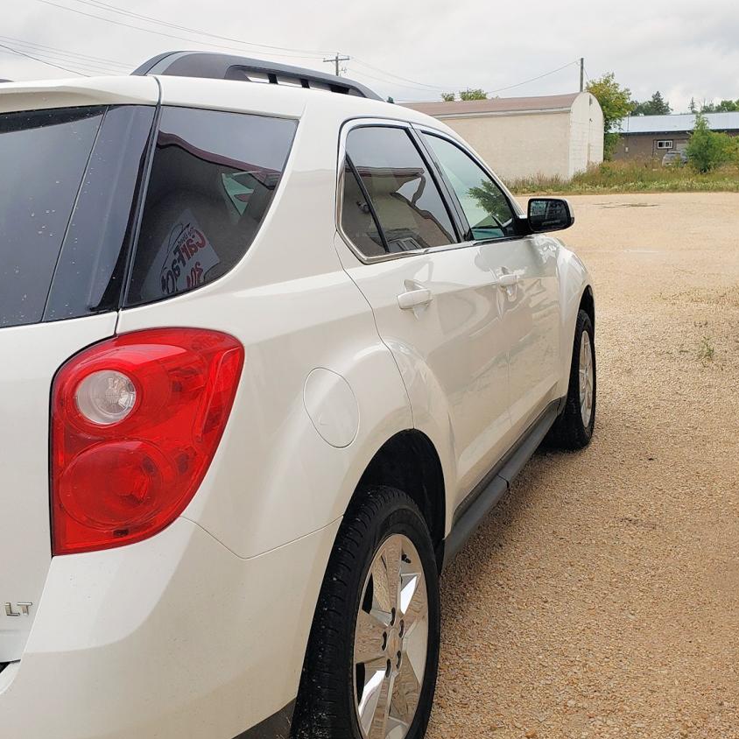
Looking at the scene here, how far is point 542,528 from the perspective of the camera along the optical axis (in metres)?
4.22

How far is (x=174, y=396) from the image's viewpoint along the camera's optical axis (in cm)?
166

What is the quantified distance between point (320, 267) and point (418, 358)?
459 millimetres

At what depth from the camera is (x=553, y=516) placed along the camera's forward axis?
4358mm

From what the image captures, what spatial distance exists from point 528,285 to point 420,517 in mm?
1633

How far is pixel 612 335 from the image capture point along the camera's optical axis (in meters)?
8.65

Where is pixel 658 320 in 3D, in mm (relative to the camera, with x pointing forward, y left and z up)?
(9367, -2896, 497)

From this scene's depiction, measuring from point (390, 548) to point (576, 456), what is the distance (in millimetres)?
3118

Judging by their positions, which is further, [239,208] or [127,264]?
[239,208]

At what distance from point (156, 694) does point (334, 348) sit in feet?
2.76

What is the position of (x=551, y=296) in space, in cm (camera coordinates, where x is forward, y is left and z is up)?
(423, -82, 33)

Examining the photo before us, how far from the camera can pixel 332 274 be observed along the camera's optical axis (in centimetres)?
226

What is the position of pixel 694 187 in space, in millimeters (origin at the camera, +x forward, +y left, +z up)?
(32937, -11492, 6420)

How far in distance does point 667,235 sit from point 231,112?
17188 mm

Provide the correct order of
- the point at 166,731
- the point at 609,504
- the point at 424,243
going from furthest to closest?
the point at 609,504 > the point at 424,243 > the point at 166,731

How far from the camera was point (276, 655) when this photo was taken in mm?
1800

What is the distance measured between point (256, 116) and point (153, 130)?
43 centimetres

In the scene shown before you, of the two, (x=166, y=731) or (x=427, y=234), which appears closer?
(x=166, y=731)

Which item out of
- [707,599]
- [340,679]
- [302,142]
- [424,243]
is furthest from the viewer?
[707,599]

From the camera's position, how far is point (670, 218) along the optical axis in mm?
21964

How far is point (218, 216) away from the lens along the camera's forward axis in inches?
76.1

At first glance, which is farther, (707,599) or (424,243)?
(707,599)

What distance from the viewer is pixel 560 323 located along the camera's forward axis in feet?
14.5
